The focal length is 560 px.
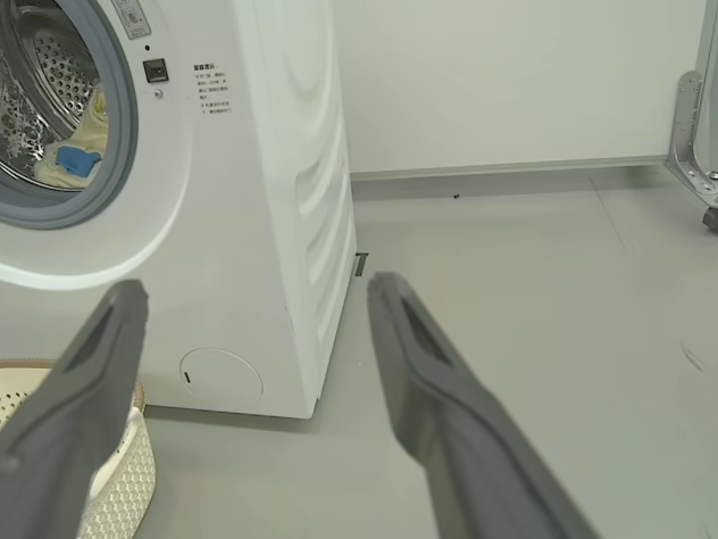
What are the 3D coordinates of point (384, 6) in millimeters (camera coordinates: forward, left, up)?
(992, -47, 473)

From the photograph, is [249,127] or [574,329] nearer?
[249,127]

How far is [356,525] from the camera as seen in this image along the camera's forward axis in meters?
0.603

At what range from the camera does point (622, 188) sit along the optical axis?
1.183m

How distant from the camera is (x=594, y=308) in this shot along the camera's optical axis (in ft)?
2.880

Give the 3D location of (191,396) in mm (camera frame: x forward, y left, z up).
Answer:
(692, 209, -158)

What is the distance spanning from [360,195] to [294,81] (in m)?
0.689

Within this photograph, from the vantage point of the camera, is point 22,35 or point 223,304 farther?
point 22,35

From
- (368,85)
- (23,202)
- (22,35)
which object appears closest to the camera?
(23,202)

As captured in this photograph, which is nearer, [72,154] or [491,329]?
[72,154]

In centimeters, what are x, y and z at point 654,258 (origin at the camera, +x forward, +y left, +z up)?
(97.0, -45.7, 2.1)

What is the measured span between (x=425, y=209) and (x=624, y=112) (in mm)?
394

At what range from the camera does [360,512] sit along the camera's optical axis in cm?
61.6

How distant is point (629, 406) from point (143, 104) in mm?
638

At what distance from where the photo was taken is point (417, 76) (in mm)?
1062

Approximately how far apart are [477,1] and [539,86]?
19.5cm

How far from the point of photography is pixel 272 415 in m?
0.690

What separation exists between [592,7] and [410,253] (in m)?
0.519

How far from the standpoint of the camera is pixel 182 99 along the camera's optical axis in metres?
0.484

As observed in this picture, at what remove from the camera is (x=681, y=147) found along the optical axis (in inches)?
43.95

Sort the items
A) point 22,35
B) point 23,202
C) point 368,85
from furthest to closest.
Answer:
point 368,85 → point 22,35 → point 23,202

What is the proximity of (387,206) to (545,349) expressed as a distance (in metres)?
0.510

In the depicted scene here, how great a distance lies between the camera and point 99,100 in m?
0.702
